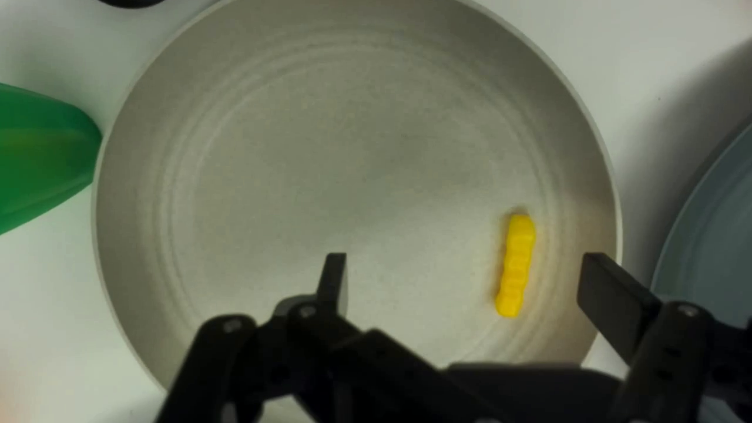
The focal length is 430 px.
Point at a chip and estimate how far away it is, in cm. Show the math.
Pixel: (515, 265)
Endpoints: (507, 316), (524, 215)
Span in pixels = sqrt((524 - 507)^2 + (316 - 215)^2) = 102 px
Actual span: about 5.3 cm
Distance = focal length * actual span / span in pixels = 430 * 5.3 / 102 = 22.3 cm
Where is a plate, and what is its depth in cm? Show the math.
Pixel: (364, 146)
Endpoints: (95, 200), (608, 168)
Span in pixels = sqrt((608 - 95)^2 + (200 - 168)^2) = 514 px
Actual span: about 24.5 cm
Distance = focal length * actual span / span in pixels = 430 * 24.5 / 514 = 20.5 cm
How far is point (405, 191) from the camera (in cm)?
22.5
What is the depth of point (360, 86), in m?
0.21
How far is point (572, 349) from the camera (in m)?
0.21
